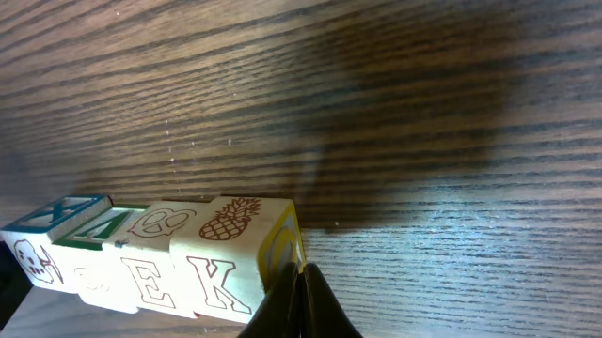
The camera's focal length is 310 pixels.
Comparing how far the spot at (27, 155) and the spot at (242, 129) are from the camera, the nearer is the spot at (242, 129).
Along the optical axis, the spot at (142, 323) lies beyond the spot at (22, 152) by 33 millimeters.
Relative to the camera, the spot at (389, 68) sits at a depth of 78 millimeters.
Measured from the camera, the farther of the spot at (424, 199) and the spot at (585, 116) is the spot at (424, 199).
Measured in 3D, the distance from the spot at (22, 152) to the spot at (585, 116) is 214 millimeters.
